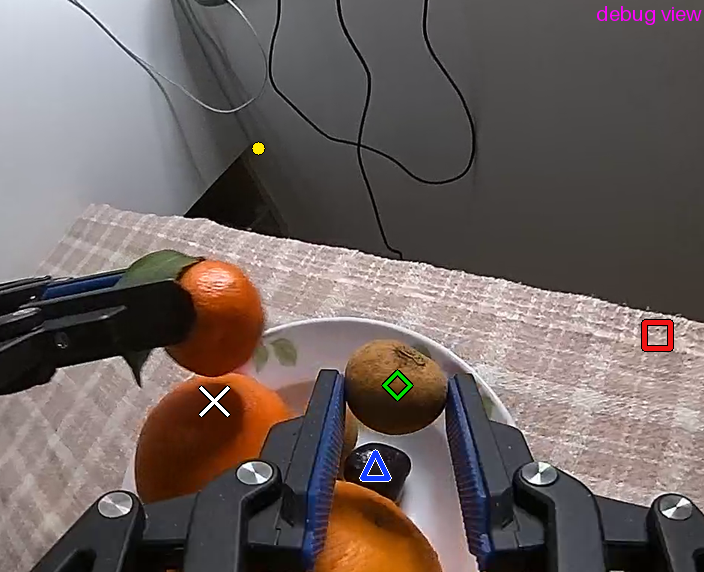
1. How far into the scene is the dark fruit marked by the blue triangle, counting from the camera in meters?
~0.168m
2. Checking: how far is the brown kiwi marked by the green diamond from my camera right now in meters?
~0.112m
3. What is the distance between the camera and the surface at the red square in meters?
~0.180m
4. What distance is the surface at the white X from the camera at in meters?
~0.160m
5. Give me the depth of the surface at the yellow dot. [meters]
~0.712m
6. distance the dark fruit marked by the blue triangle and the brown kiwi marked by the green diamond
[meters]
~0.071m
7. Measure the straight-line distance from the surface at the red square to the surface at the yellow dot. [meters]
~0.656m
